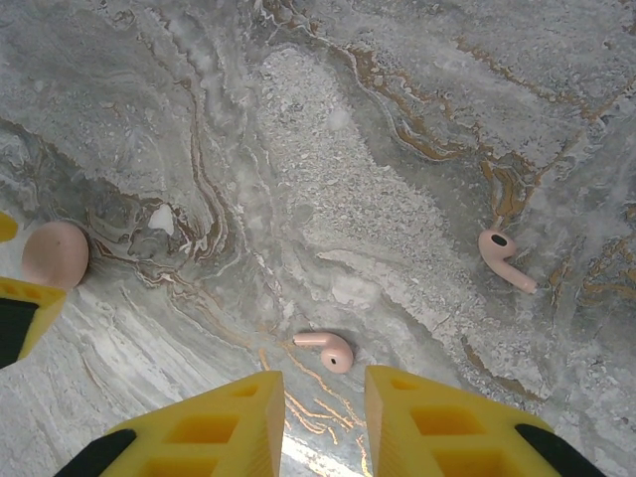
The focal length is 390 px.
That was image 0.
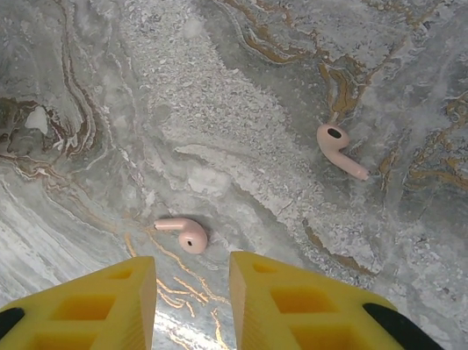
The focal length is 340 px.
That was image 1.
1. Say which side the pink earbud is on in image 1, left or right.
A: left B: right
B
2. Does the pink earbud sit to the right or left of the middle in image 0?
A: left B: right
B
